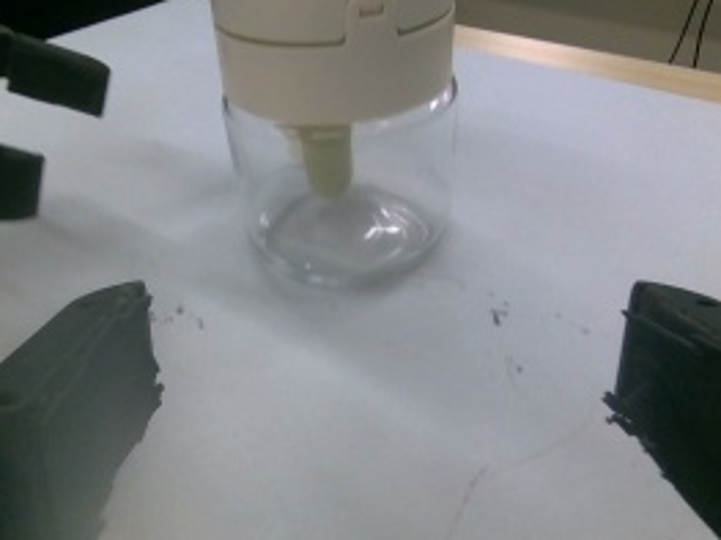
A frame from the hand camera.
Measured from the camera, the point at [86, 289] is 9.2 inches away.
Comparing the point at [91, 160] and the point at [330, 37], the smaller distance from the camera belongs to the point at [330, 37].
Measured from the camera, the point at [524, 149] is 12.0 inches away.
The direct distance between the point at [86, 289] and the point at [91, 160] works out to 4.5 inches.
